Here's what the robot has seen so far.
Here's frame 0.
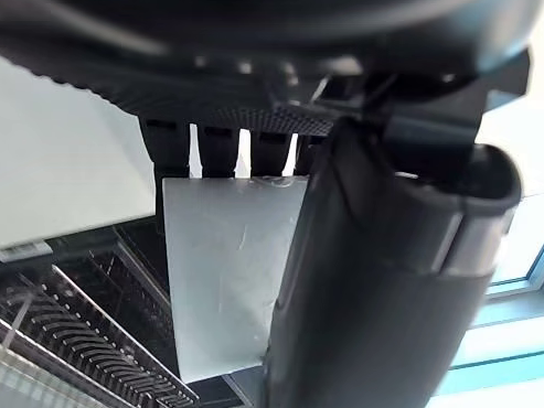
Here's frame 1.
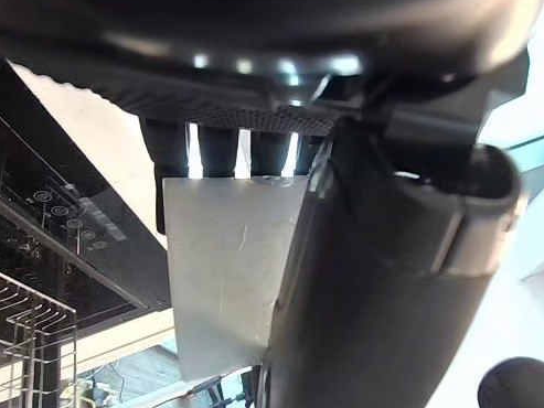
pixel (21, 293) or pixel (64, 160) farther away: pixel (21, 293)
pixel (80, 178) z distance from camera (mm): 330
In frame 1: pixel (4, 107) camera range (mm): 261
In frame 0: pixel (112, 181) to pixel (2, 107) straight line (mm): 84
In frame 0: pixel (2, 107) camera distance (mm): 226
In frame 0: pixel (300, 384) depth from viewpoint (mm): 68
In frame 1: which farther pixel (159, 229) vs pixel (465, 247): pixel (159, 229)
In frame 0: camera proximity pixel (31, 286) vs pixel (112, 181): pixel (112, 181)
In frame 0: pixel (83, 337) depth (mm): 465
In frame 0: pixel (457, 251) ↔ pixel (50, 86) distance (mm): 254
